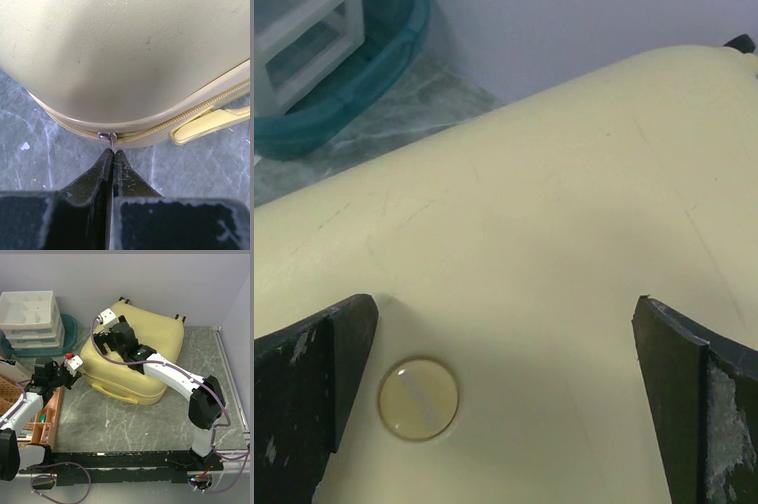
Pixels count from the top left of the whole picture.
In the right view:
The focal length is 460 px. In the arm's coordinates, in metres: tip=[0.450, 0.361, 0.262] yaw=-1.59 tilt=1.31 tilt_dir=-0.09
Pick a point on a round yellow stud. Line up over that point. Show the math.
Round yellow stud: at (418, 397)
Going straight down, the gripper lands at: (494, 320)
Offset right in the image ~ -0.024 m
Offset up in the image ~ -0.027 m
Image right, in the arm's axes = (cos(yaw), sin(yaw)) = (cos(-1.59), sin(-1.59)) = (-0.019, -1.000)
Image up, in the arm's axes = (-sin(yaw), cos(yaw)) = (1.000, -0.019)
Move = offset right * image right + offset up * image up = -0.024 * (-0.019, -1.000) + (-0.027) * (1.000, -0.019) = (-0.027, 0.025) m
Goal = tip + move = (0.450, 0.361) + (-0.027, 0.025) = (0.423, 0.386) m
Length of the move = sqrt((-0.027)**2 + 0.025**2) = 0.037 m
Lined up before the move (within 0.02 m)? 0.037 >= 0.02, so no
